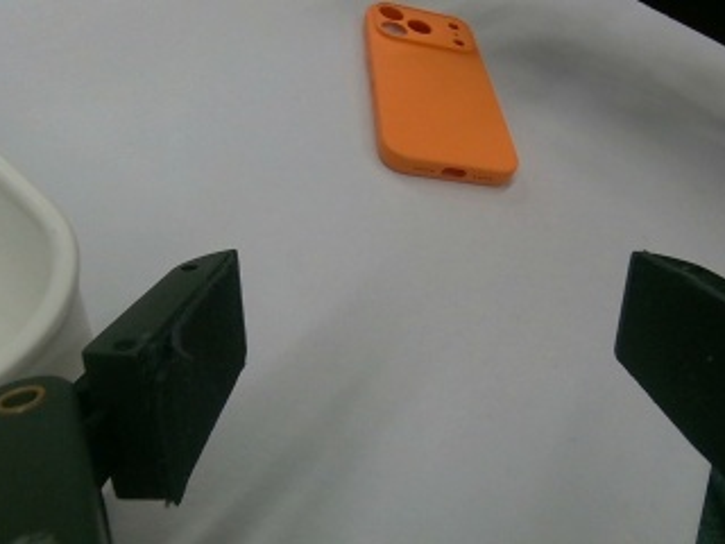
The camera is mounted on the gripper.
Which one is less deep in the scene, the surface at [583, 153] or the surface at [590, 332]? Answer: the surface at [590, 332]
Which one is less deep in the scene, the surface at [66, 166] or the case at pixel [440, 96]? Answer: the surface at [66, 166]
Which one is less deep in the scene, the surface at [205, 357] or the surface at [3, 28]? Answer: the surface at [205, 357]
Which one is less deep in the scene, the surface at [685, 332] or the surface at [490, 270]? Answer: the surface at [685, 332]
